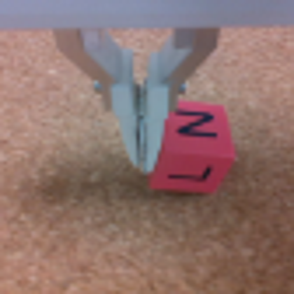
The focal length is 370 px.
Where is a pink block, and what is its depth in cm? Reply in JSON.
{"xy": [197, 152], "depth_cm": 16.3}
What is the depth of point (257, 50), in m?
0.263
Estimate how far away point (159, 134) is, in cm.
23.0
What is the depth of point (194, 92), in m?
0.240
